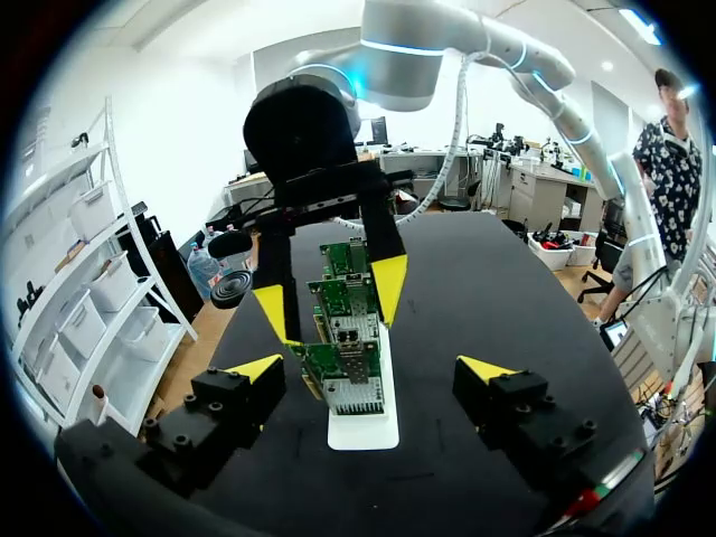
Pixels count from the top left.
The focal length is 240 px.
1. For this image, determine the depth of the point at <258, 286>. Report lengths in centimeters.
approximately 14.6 centimetres
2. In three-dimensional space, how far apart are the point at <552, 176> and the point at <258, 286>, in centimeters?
approximately 220.5 centimetres
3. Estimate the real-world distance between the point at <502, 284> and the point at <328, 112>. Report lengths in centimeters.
approximately 43.2 centimetres
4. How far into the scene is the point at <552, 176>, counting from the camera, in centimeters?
approximately 140.1 centimetres
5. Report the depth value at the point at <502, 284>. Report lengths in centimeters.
approximately 41.1 centimetres
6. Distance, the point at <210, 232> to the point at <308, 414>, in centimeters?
approximately 225.0 centimetres
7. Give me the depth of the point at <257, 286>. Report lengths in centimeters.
approximately 14.5 centimetres
